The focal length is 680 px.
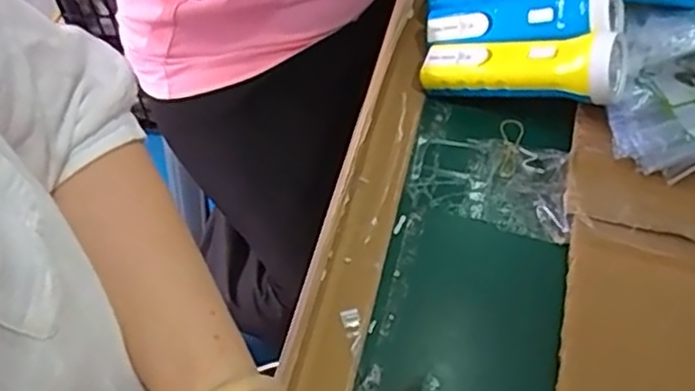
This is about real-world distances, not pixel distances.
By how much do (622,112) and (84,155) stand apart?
390mm

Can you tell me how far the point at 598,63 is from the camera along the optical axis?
0.516 meters

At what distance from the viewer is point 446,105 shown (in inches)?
23.96

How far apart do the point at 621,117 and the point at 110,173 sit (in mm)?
378

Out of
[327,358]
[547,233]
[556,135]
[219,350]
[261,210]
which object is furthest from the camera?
[261,210]

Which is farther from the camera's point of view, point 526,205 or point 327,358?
point 526,205

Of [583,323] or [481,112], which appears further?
[481,112]

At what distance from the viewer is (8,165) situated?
284 millimetres

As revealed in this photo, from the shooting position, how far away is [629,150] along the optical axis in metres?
0.524

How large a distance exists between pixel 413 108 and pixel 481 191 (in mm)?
108

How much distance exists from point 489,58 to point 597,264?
0.628 feet

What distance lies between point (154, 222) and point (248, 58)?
48.3cm

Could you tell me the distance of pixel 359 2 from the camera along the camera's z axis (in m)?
0.845

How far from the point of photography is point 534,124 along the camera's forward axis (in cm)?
57.9

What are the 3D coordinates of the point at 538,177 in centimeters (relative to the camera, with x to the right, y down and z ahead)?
(15.3, -1.4, 54.5)

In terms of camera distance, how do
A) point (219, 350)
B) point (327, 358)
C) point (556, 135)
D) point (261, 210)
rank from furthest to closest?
point (261, 210) > point (556, 135) > point (327, 358) > point (219, 350)

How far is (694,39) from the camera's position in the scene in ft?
1.712

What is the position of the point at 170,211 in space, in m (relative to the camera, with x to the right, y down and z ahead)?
(-0.103, 0.009, 0.400)

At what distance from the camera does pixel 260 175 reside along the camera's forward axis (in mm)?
882

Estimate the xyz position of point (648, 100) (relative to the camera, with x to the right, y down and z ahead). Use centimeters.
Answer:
(23.4, -7.4, 52.8)

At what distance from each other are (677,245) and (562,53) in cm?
16.9

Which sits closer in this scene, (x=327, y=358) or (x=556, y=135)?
(x=327, y=358)

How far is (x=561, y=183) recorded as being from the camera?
0.531m
